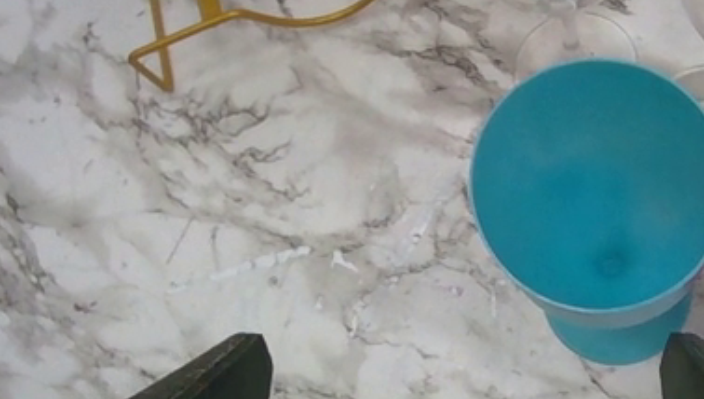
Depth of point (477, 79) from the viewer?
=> 17.9 in
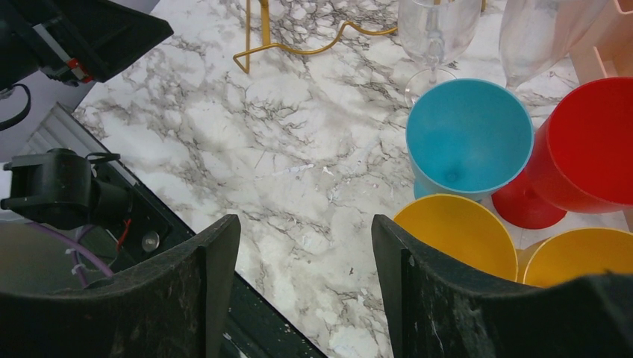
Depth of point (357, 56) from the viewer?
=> 17.9 in
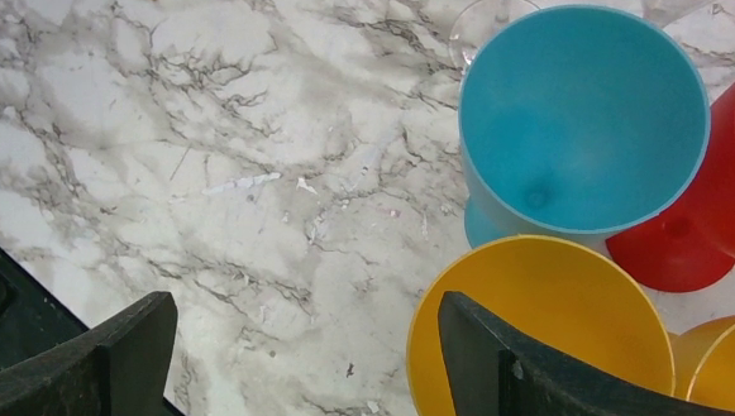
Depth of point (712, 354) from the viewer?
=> 7.0 in
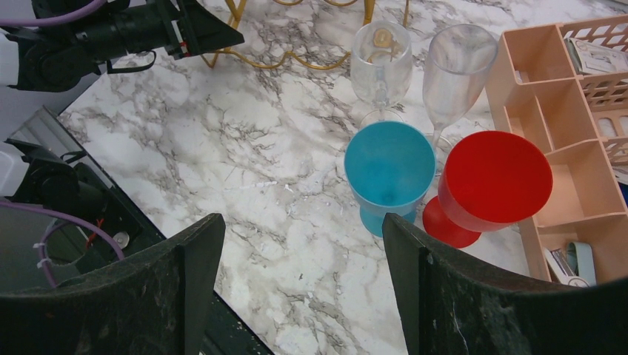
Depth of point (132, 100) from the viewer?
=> 24.0 in
